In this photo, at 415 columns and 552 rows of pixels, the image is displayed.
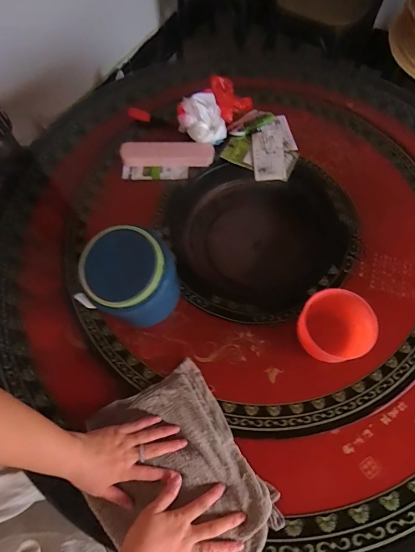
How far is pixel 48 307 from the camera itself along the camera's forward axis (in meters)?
0.65

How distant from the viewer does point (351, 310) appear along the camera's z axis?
20.86 inches

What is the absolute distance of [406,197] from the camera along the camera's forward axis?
2.273 feet

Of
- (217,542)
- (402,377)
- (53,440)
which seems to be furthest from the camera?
(402,377)

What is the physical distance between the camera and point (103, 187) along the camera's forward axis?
0.71m

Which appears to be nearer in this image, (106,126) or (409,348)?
(409,348)

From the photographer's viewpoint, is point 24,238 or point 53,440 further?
point 24,238

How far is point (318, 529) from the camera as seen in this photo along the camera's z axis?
1.675 feet

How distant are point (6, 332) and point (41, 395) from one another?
14.7 centimetres

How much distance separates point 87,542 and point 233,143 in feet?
2.81

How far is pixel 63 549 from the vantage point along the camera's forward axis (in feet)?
2.02

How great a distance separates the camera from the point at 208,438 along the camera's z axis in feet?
1.73

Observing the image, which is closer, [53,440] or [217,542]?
[53,440]

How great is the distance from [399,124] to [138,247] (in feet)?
2.33

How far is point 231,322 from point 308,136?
0.48m

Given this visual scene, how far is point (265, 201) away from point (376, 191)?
0.757ft

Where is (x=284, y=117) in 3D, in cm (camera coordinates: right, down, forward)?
(17.3, -35.6, 76.1)

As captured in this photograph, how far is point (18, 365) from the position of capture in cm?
60.4

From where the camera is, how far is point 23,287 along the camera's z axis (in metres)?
0.66

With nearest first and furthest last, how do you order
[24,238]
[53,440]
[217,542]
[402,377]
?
[53,440] → [217,542] → [402,377] → [24,238]

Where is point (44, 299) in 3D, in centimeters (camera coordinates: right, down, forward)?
(-31.2, 4.5, 65.0)

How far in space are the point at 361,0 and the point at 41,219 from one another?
5.035ft

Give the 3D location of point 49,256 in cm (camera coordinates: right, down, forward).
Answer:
(-31.6, -3.9, 68.1)
